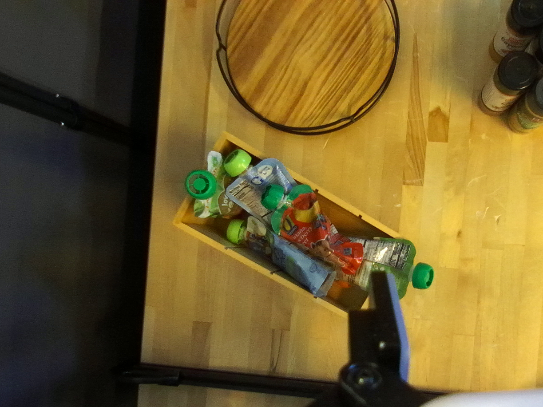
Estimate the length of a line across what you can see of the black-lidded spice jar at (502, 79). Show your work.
Actual size ≈ 4.0 cm
Endpoints: (493, 71), (520, 94)
Size in pixels = √((520 - 493)² + (94 - 71)²) = 35 px
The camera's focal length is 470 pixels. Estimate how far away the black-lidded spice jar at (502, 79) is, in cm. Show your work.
Distance from the camera = focal length × actual size / size in pixels = 470 × 4.0 / 35 = 53.7 cm
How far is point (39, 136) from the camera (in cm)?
66.7
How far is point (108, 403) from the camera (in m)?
0.839
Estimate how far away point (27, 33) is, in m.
0.647
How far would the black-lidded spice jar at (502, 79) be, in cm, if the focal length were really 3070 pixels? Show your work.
Distance from the camera = focal length × actual size / size in pixels = 3070 × 4.0 / 35 = 350.9 cm
